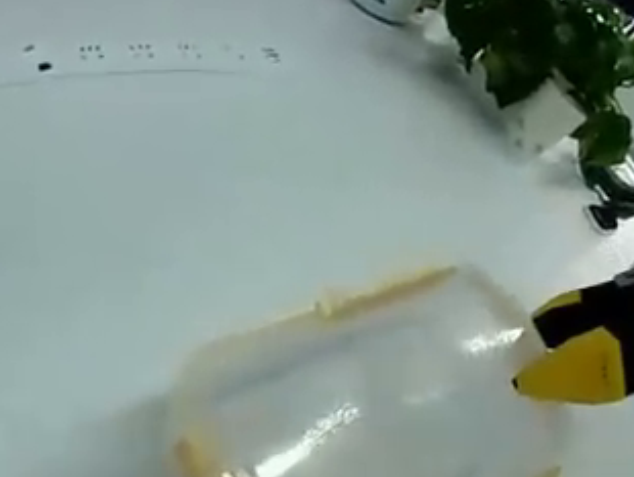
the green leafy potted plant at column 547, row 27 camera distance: 0.43 metres
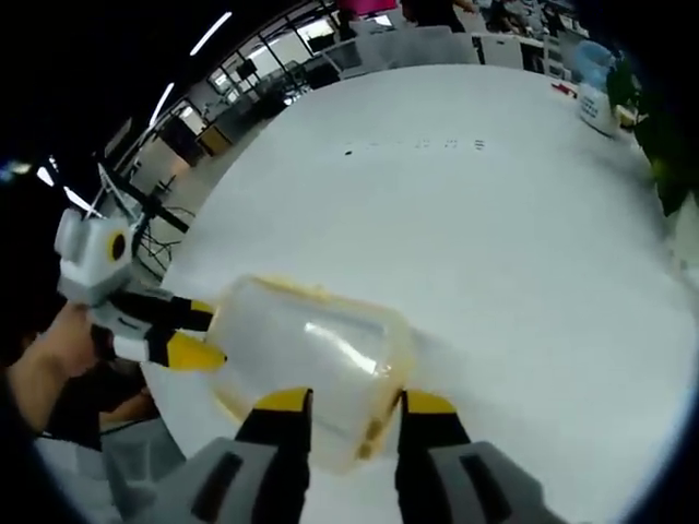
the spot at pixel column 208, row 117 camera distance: 3.25 metres
